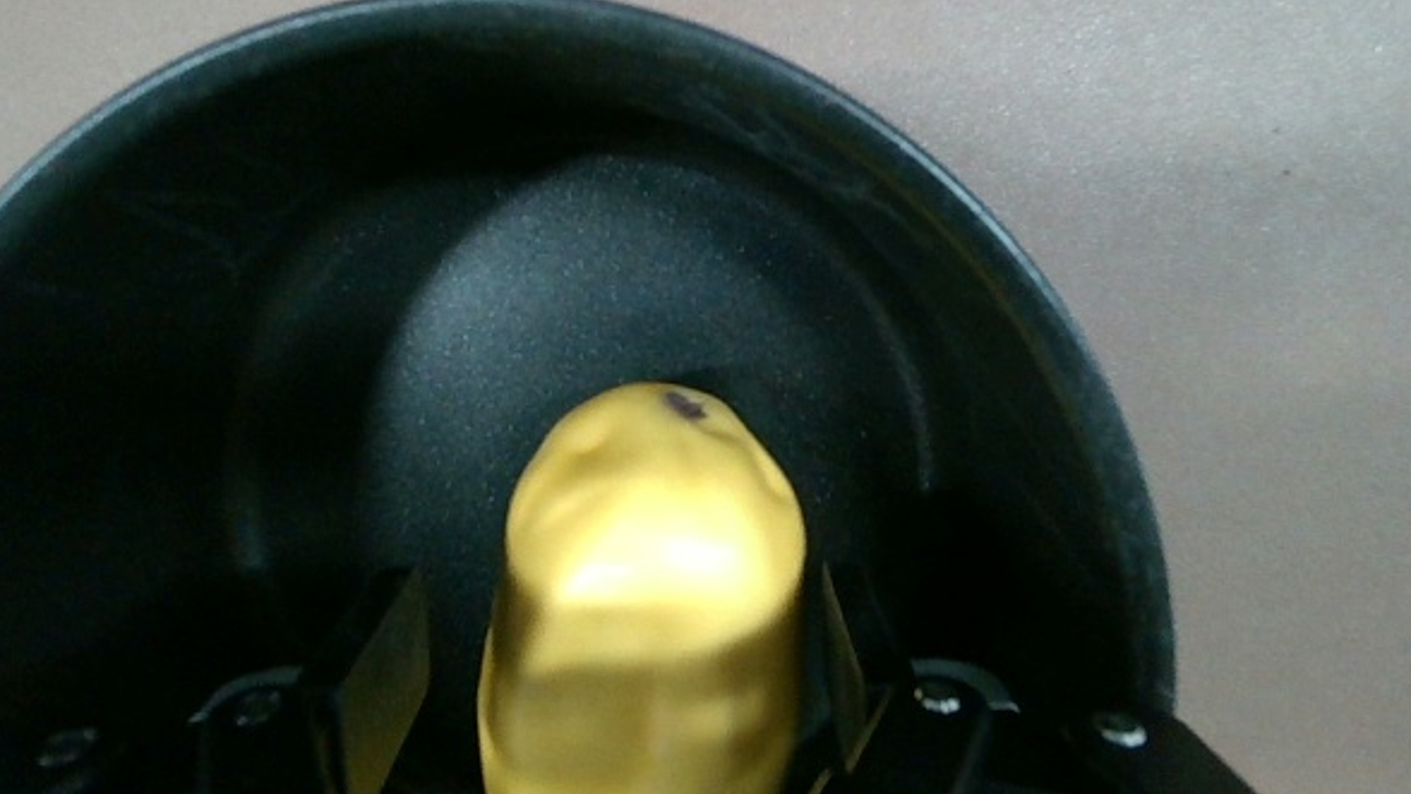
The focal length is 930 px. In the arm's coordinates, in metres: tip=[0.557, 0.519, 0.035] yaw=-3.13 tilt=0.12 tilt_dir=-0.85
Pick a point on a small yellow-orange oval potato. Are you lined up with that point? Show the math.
Small yellow-orange oval potato: at (639, 610)
Going straight down, the gripper lands at: (623, 600)
Gap right in the picture ≈ 0.005 m
Gap up in the picture ≈ 0.008 m
Picture right, in the arm's axes = (cos(yaw), sin(yaw)) = (cos(-3.13), sin(-3.13)) = (-1.000, -0.012)
Picture up, in the arm's axes = (-sin(yaw), cos(yaw)) = (0.012, -1.000)
Move = gap right × picture right + gap up × picture up = 0.005 × (-1.000, -0.012) + 0.008 × (0.012, -1.000) = (-0.005, -0.008) m
New position = tip + move = (0.557, 0.519) + (-0.005, -0.008) = (0.552, 0.511) m
Length of the move = √((-0.005)² + (-0.008)²) = 0.009 m
Lined up (within 0.02 m)? 0.009 < 0.02, so yes
